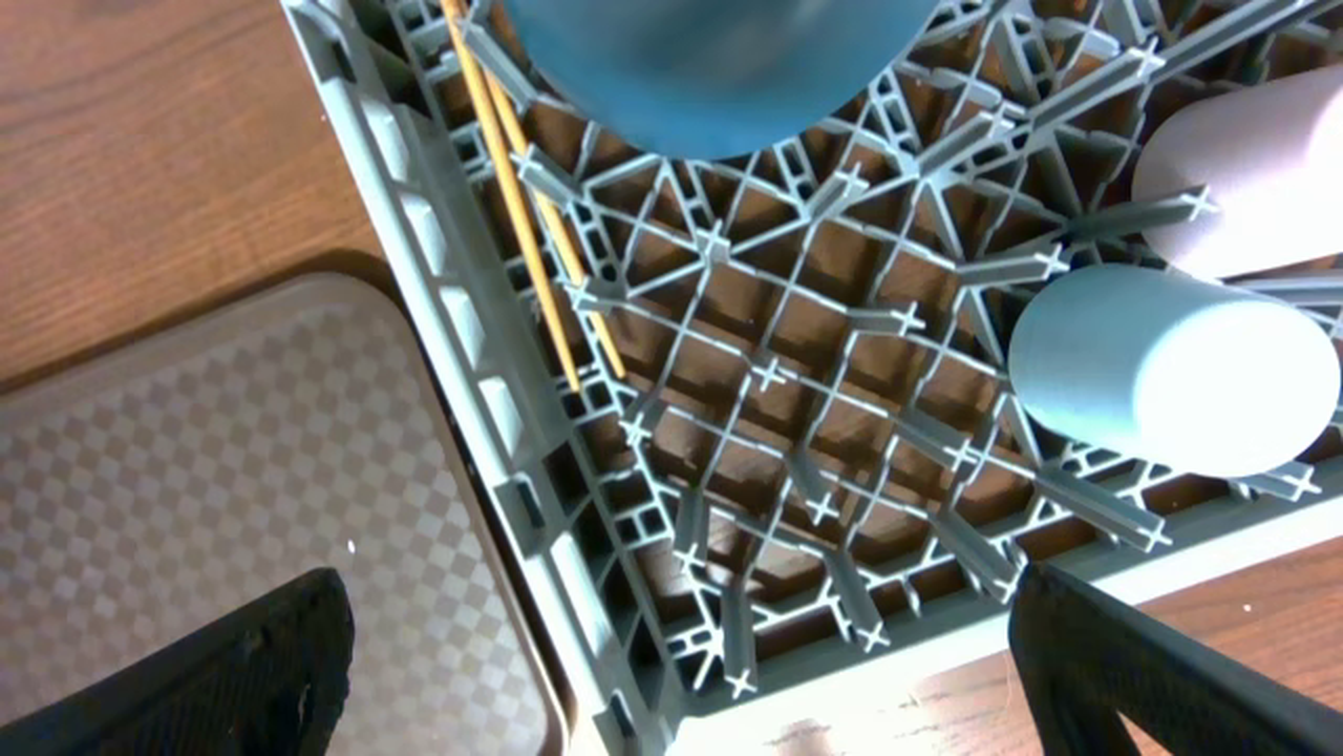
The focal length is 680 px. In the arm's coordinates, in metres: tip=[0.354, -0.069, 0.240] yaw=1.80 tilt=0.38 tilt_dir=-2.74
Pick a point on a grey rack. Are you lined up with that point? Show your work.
Grey rack: pixel (1056, 85)
Going straight down, the gripper lands at: (701, 421)
Error right in the picture: about 0.157 m
Error up in the picture: about 0.155 m
Picture right, in the arm's axes = (cos(yaw), sin(yaw)) = (cos(1.80), sin(1.80)) = (-0.227, 0.974)
Picture up, in the arm's axes = (-sin(yaw), cos(yaw)) = (-0.974, -0.227)
Move = error right * picture right + error up * picture up = 0.157 * (-0.227, 0.974) + 0.155 * (-0.974, -0.227) = (-0.187, 0.118) m
New position = tip + move = (0.354, -0.069) + (-0.187, 0.118) = (0.167, 0.049) m
Length of the move = sqrt((-0.187)^2 + 0.118^2) = 0.221 m
Lined up (within 0.02 m)? 0.221 >= 0.02, so no
